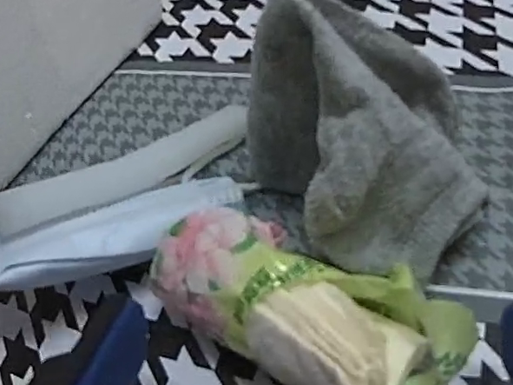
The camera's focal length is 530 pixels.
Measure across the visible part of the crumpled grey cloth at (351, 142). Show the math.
Real size ~ 7.8 cm
Opposite edges: (251, 80), (476, 220)
Size in pixels = sqrt((476 - 251)**2 + (220 - 80)**2) = 265 px
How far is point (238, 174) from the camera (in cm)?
20.0
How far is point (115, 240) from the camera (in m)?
0.156
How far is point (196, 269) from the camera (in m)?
0.126
